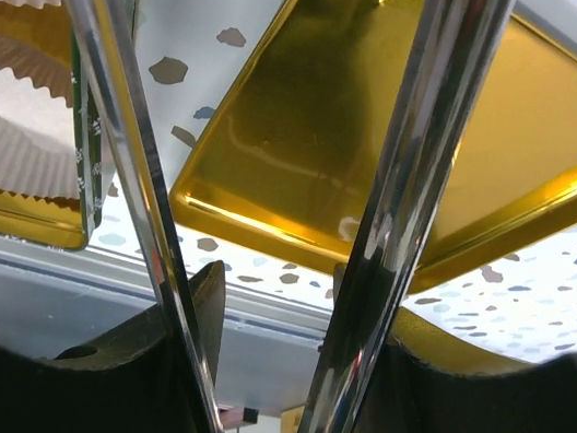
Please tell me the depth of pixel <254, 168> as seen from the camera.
Depth: 21.3 cm.
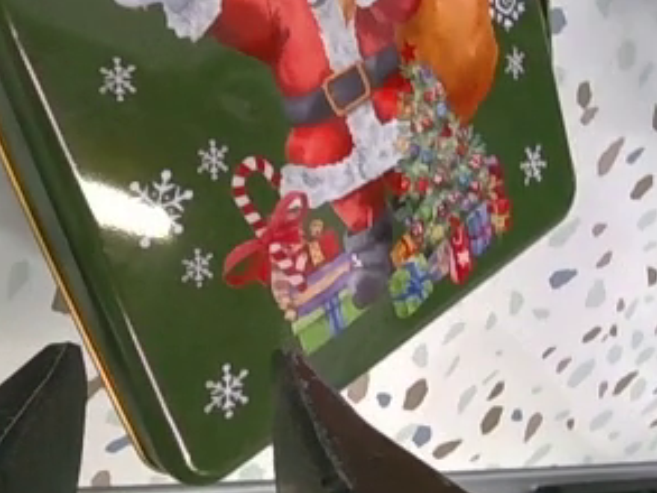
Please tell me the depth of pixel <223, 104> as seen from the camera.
Depth: 19.9 cm.
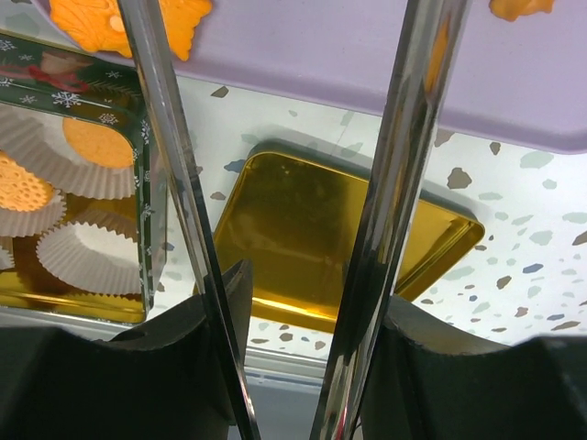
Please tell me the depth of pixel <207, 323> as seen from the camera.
Depth: 8.3 cm.
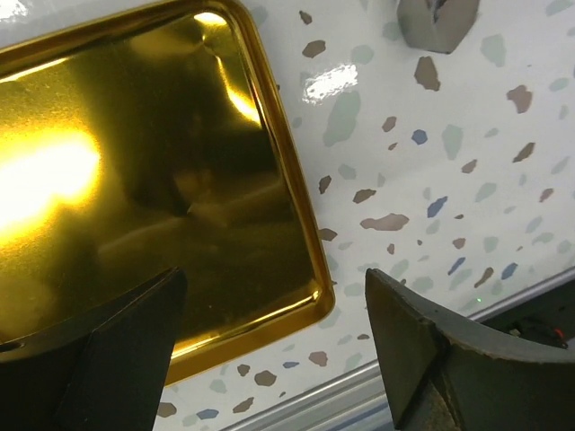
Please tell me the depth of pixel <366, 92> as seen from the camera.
Depth: 16.4 cm.
